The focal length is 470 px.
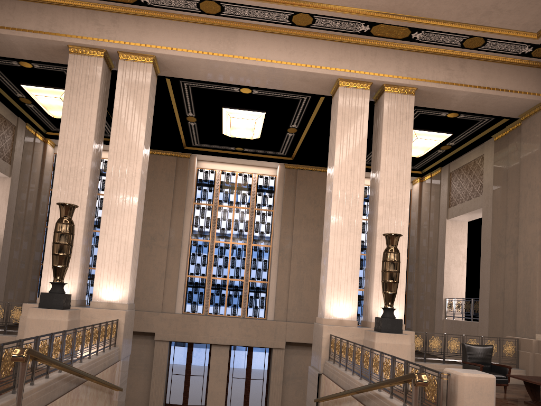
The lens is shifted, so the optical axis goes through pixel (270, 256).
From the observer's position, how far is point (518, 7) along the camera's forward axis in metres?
8.91

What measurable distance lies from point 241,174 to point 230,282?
404 cm

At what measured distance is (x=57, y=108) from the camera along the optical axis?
13120mm

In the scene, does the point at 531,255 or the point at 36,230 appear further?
the point at 36,230

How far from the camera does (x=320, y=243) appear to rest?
16.8m

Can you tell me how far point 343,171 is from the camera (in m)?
10.1

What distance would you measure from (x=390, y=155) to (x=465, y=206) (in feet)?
17.2

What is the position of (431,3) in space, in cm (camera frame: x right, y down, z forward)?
(312, -489, 902)

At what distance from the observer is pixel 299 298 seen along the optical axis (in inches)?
651

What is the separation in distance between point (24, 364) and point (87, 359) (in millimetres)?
3150

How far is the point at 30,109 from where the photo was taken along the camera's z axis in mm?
13889

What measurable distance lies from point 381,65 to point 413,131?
340 centimetres

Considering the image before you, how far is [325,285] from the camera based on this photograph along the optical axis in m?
9.94

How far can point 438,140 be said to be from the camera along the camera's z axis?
1340 cm

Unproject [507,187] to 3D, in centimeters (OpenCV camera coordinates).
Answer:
(610, -177, 1196)

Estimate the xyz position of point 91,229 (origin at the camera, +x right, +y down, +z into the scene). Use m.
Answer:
(-3.85, -0.57, 9.98)

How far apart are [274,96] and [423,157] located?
628 cm

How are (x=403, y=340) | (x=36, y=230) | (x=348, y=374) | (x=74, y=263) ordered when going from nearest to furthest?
(x=348, y=374), (x=403, y=340), (x=74, y=263), (x=36, y=230)

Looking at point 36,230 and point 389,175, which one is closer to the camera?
point 389,175

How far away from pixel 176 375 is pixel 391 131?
1074cm

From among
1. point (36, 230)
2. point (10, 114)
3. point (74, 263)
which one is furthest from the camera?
point (36, 230)

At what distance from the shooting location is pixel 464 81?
34.2ft
